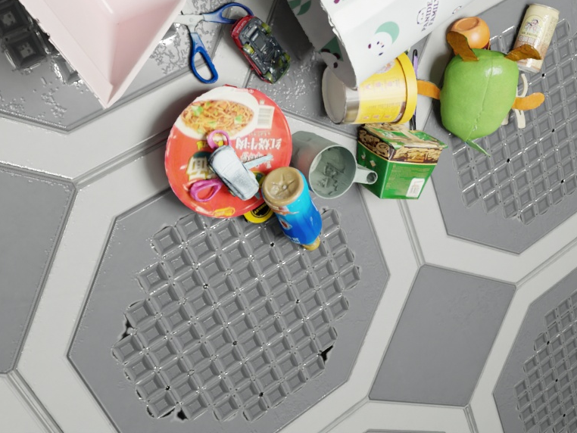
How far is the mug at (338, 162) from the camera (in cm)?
107.7
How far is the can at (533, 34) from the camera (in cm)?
125.7
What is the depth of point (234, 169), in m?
0.931
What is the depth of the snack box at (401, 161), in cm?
114.1
